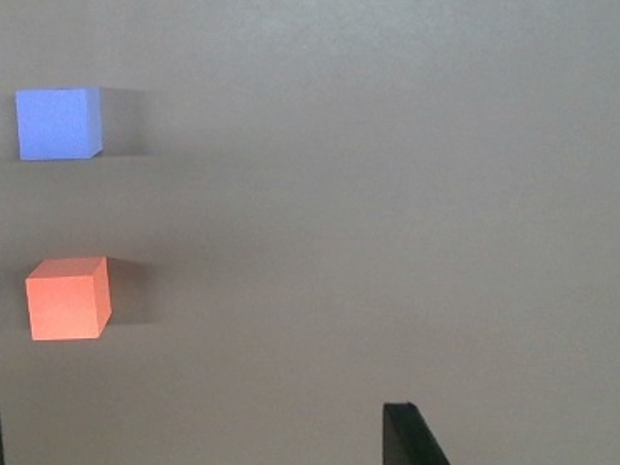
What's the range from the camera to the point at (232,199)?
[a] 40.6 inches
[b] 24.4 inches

[b] 24.4 inches

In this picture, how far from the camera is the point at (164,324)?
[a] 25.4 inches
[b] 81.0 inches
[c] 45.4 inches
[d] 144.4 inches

[a] 25.4 inches

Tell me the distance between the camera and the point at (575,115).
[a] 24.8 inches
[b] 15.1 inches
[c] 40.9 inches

[a] 24.8 inches

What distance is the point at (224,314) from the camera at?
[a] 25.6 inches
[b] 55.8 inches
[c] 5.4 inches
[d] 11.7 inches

[a] 25.6 inches

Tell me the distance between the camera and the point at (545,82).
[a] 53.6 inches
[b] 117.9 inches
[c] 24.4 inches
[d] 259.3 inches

[c] 24.4 inches

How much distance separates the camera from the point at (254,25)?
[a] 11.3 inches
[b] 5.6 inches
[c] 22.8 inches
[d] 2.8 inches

[c] 22.8 inches

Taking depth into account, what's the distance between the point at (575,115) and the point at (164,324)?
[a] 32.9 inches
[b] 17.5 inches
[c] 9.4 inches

[b] 17.5 inches

